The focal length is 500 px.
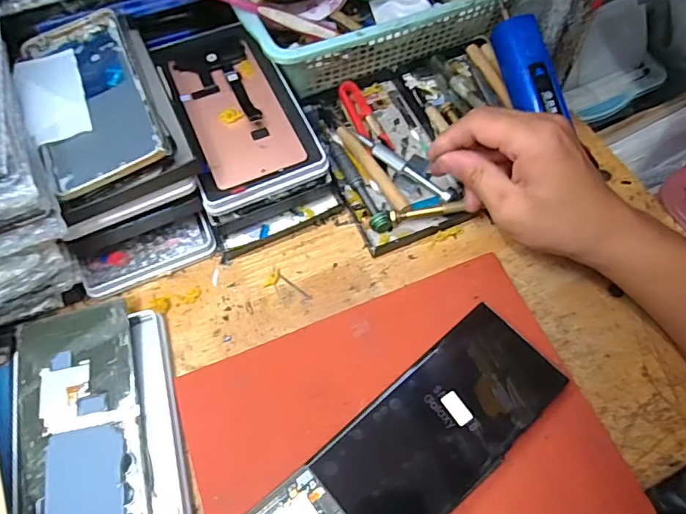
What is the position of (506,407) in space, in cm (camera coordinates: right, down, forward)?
(10.6, 9.7, 31.8)

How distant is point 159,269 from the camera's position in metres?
0.39

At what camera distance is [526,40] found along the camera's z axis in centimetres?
39.4

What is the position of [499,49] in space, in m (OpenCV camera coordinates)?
(0.131, -0.174, 0.412)

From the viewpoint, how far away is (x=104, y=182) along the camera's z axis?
0.33 m

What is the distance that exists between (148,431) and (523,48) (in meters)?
0.40

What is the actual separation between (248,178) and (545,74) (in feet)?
0.82

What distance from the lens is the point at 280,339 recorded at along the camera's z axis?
1.193 feet

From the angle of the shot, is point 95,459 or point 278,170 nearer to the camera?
point 95,459

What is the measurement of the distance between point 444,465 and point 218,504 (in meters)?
0.14

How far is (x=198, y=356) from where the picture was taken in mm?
364

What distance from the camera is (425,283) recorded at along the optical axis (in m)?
0.38

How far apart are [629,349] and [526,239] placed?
0.12 meters

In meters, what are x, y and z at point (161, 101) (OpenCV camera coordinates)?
(-0.130, -0.111, 0.362)

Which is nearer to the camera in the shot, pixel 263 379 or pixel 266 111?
pixel 263 379

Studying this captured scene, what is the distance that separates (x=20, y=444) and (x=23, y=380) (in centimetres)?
4.2

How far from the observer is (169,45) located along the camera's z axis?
17.52 inches

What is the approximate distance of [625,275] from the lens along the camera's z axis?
30.9cm

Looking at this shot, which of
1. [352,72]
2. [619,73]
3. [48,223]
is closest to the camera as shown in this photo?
[48,223]

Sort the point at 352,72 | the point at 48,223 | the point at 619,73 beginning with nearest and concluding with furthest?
1. the point at 48,223
2. the point at 352,72
3. the point at 619,73

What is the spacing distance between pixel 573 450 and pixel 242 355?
0.23 meters

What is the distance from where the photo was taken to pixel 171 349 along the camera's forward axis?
0.37 m
